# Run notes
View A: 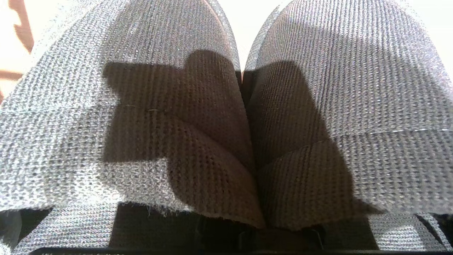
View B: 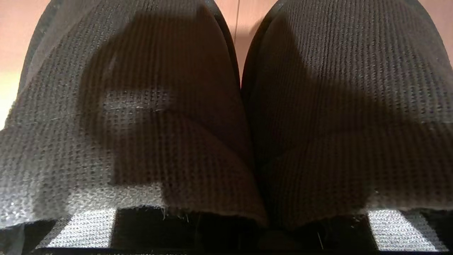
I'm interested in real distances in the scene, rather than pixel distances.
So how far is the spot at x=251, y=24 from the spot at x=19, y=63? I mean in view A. 0.412 meters
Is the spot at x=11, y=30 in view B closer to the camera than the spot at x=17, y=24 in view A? yes
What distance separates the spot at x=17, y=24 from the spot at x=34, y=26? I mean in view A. 0.026 meters
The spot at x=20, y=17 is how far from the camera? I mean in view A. 0.374 meters
